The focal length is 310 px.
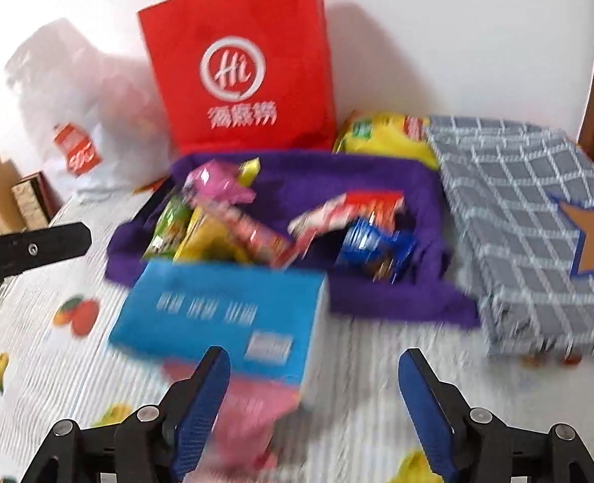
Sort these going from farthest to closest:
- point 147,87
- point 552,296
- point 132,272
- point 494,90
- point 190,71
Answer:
point 147,87
point 494,90
point 190,71
point 132,272
point 552,296

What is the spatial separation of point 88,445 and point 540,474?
114 millimetres

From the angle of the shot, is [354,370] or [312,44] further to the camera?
[312,44]

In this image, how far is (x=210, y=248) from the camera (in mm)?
267

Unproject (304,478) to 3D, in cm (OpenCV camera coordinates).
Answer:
(0.3, 15.6, 16.3)

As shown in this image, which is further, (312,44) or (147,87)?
(147,87)

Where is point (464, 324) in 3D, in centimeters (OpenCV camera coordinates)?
(14.0, 6.7, 22.7)

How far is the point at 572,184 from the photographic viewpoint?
28.2cm

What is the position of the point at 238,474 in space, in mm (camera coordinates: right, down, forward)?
(-41, 150, 160)

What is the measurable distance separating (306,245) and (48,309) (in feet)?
1.12

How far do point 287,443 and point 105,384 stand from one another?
17.8 centimetres

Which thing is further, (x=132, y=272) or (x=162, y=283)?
(x=132, y=272)

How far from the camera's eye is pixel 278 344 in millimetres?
180

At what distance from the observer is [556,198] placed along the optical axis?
11.33 inches

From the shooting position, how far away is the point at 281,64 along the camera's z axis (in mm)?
321

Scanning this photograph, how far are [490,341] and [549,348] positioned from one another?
53 millimetres

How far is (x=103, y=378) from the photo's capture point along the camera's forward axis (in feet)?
0.76

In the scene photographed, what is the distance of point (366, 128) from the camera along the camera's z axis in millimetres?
398

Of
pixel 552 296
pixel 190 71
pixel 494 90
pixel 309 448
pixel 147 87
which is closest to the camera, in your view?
pixel 309 448

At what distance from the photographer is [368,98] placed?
44.8cm

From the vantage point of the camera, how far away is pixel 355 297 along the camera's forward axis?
23.4cm

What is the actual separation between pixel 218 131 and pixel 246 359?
329 mm

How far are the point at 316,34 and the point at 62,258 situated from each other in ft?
1.03
